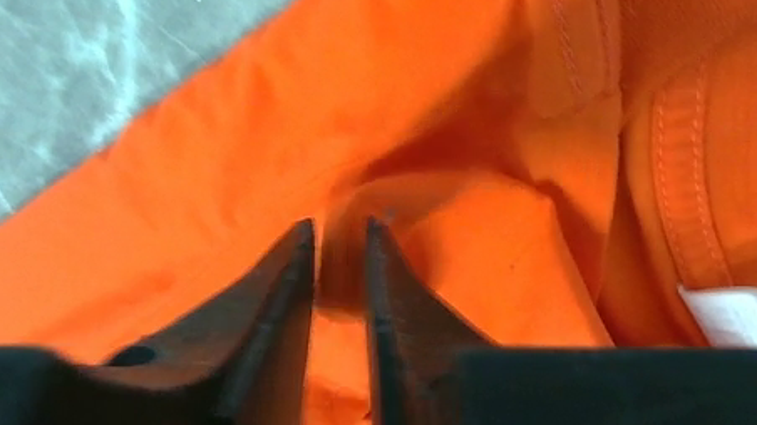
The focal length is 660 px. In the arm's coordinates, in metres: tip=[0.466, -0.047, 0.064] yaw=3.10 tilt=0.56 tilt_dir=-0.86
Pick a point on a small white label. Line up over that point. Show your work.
Small white label: pixel (737, 317)
Going straight down, the gripper lands at: (378, 189)
Gap right in the picture ≈ 0.089 m
Gap up in the picture ≈ -0.023 m
Picture right, in the arm's axes = (cos(yaw), sin(yaw)) = (cos(3.10), sin(3.10)) = (-0.999, 0.042)
Picture up, in the arm's axes = (-sin(yaw), cos(yaw)) = (-0.042, -0.999)
Move = gap right · picture right + gap up · picture up = 0.089 · (-0.999, 0.042) + (-0.023) · (-0.042, -0.999) = (-0.088, 0.027) m
New position = tip + move = (0.466, -0.047) + (-0.088, 0.027) = (0.378, -0.020) m
Length of the move = √((-0.088)² + 0.027²) = 0.092 m
Lined up to begin with (within 0.02 m)? 0.092 ≥ 0.02, so no
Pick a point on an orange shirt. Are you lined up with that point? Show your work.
Orange shirt: pixel (546, 76)
Going straight down, the gripper lands at: (378, 189)
Gap right in the picture ≈ 0.038 m
Gap up in the picture ≈ 0.036 m
Picture right, in the arm's axes = (cos(yaw), sin(yaw)) = (cos(3.10), sin(3.10)) = (-0.999, 0.042)
Picture up, in the arm's axes = (-sin(yaw), cos(yaw)) = (-0.042, -0.999)
Move = gap right · picture right + gap up · picture up = 0.038 · (-0.999, 0.042) + 0.036 · (-0.042, -0.999) = (-0.039, -0.034) m
New position = tip + move = (0.466, -0.047) + (-0.039, -0.034) = (0.427, -0.081) m
Length of the move = √((-0.039)² + (-0.034)²) = 0.052 m
Lined up (within 0.02 m)? 0.052 ≥ 0.02, so no
